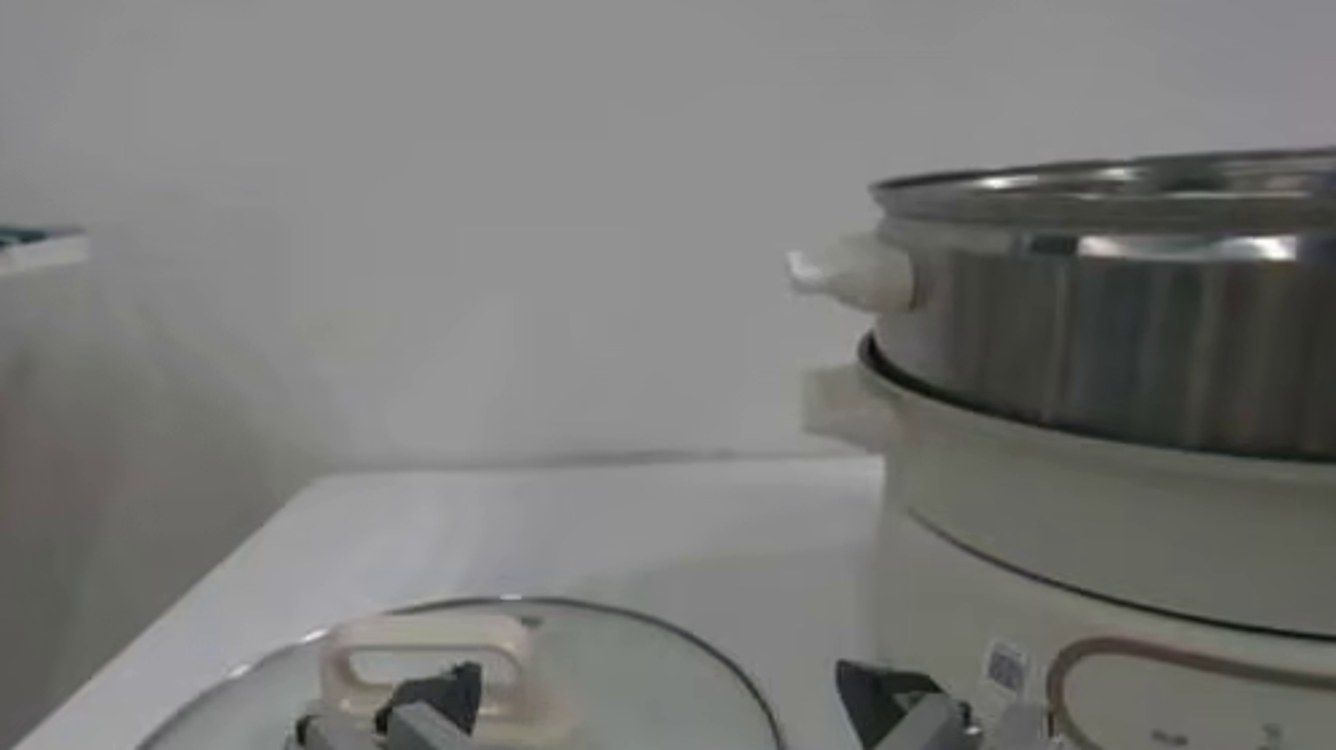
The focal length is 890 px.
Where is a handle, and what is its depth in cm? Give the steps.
Pixel: (856, 267)
Edges: (788, 274), (912, 274)
Size in pixels = 912 - 788 = 124 px
Actual size: about 4.6 cm
Depth = focal length * actual size / size in pixels = 890 * 4.6 / 124 = 33.0 cm
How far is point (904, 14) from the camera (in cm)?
59.9
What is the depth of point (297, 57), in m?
0.640
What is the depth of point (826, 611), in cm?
48.3
